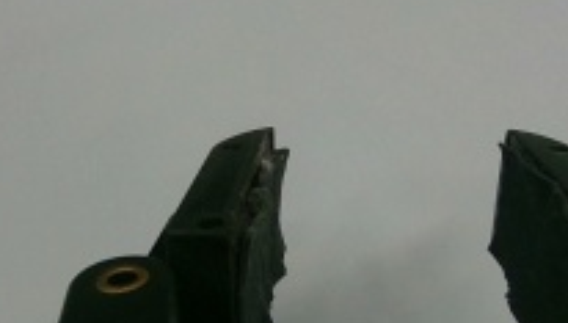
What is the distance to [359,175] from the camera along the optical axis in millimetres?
195

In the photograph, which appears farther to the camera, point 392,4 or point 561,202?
point 392,4

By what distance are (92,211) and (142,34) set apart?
8.6 centimetres

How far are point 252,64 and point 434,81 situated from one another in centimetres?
7.0

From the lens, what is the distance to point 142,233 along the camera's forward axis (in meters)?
0.183

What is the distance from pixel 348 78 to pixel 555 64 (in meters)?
0.083

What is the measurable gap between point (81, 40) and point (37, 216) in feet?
0.277

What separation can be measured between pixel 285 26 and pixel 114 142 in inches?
3.36

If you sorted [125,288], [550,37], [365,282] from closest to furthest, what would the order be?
[125,288] < [365,282] < [550,37]

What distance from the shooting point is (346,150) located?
20.2cm

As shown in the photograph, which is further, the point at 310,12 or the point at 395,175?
the point at 310,12

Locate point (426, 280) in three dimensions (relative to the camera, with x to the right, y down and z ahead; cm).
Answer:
(4.1, 3.4, 16.9)

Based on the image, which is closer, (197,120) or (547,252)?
(547,252)

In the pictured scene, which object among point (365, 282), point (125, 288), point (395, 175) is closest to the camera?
point (125, 288)

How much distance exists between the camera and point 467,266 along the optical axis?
17.1cm

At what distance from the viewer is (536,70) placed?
22.6cm

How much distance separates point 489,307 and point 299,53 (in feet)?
0.397

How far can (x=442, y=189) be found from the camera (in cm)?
19.0

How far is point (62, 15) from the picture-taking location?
0.253 meters

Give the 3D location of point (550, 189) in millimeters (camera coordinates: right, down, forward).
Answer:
(38, 4, 83)

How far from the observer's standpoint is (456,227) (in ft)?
0.592

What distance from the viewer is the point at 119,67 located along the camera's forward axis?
0.760ft

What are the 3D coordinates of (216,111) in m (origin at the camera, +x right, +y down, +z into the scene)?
(-0.023, -0.018, 0.216)
